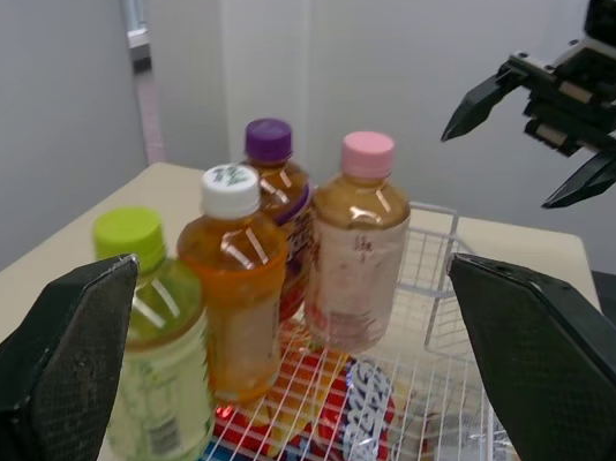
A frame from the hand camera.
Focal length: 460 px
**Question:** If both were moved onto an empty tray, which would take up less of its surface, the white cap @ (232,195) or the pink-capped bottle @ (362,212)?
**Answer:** the white cap

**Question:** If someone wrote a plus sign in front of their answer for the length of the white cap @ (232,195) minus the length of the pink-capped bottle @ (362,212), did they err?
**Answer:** yes

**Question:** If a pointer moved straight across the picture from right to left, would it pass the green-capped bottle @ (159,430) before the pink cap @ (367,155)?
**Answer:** no

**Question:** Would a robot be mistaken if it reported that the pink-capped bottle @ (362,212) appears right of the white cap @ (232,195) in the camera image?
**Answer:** no

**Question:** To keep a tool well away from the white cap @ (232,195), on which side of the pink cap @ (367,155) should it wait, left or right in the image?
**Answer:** right

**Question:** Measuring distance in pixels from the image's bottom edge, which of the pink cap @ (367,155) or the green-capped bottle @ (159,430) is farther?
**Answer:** the pink cap

